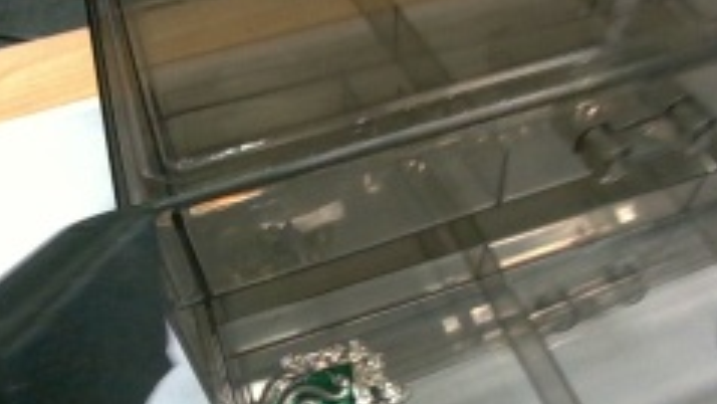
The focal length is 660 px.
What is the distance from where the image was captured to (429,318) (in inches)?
7.46

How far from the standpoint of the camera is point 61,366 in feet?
0.21

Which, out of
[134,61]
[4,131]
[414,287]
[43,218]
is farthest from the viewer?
[4,131]

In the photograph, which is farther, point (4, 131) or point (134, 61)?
point (4, 131)

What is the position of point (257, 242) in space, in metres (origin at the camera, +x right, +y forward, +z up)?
(-0.021, 0.139, -0.009)

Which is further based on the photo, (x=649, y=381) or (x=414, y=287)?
(x=649, y=381)

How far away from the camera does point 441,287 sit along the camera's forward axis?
0.18 metres

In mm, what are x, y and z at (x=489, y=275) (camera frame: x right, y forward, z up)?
(38, 186, -21)

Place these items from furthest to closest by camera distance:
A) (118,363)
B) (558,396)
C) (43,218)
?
(43,218), (558,396), (118,363)

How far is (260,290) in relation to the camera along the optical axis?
15.1 centimetres

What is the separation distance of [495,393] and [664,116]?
0.10 meters

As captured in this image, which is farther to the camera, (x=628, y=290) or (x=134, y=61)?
(x=628, y=290)

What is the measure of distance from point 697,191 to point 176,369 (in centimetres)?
17.4

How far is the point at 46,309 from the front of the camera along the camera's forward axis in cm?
6.5

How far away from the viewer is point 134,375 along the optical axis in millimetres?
79

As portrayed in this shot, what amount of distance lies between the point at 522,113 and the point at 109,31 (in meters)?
0.10

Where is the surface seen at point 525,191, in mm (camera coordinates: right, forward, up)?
(42, 161, 3)

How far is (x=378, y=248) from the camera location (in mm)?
156

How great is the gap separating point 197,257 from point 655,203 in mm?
135

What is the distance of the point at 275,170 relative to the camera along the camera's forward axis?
12.7cm

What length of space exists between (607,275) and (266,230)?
0.12m

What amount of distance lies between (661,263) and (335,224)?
12.6cm

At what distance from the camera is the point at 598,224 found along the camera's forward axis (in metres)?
0.19
